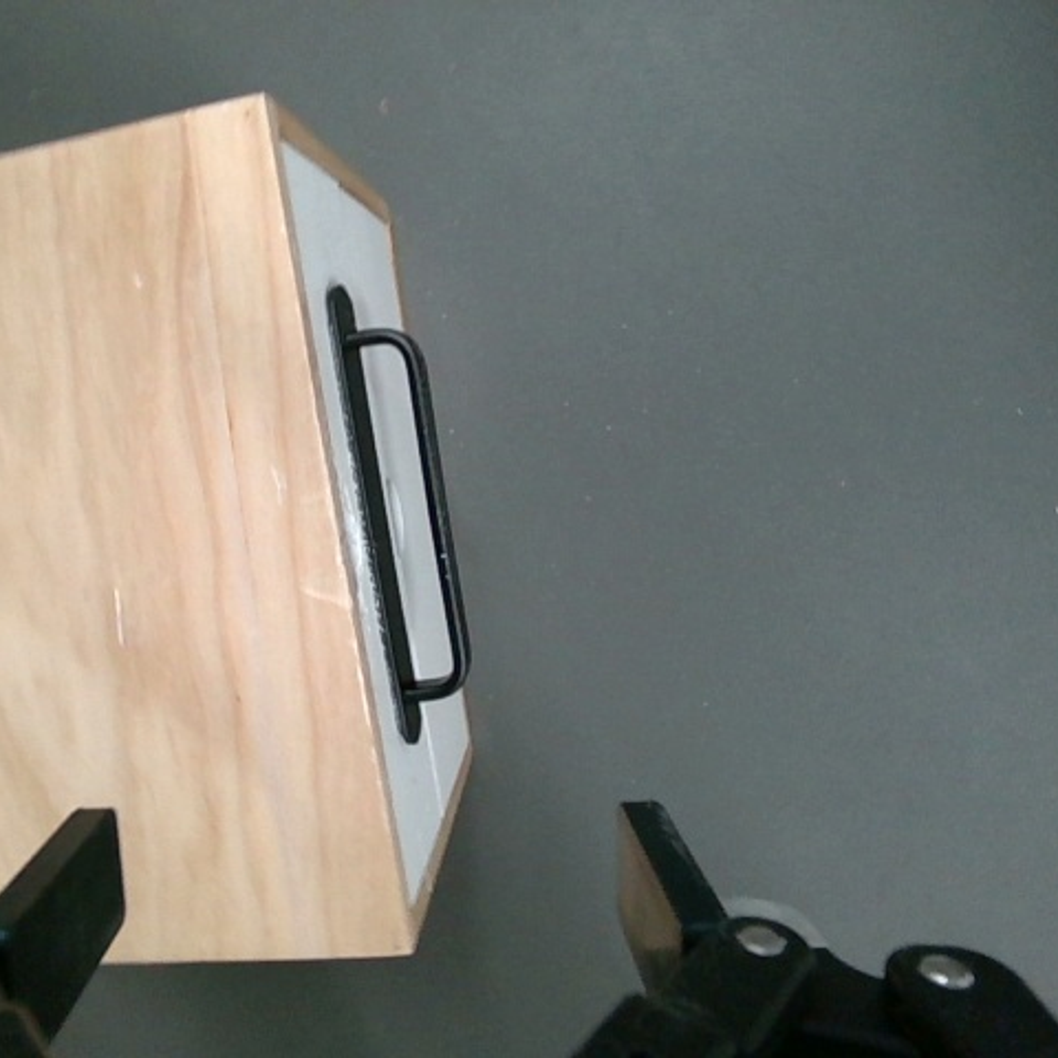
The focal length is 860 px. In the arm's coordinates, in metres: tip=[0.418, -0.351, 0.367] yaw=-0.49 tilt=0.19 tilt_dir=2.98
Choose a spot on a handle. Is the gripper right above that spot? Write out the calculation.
Handle: at (353, 342)
Where the gripper would land: (516, 548)
Gap right in the picture ≈ -0.054 m
Gap up in the picture ≈ 0.115 m
Picture right, in the arm's axes = (cos(yaw), sin(yaw)) = (cos(-0.49), sin(-0.49)) = (0.882, -0.471)
Picture up, in the arm's axes = (-sin(yaw), cos(yaw)) = (0.471, 0.882)
Move = gap right × picture right + gap up × picture up = -0.054 × (0.882, -0.471) + 0.115 × (0.471, 0.882) = (0.007, 0.127) m
Target = tip + move = (0.418, -0.351) + (0.007, 0.127) = (0.425, -0.224) m
Length of the move = √(0.007² + 0.127²) = 0.127 m
Lined up (within 0.02 m)? 0.127 ≥ 0.02, so no
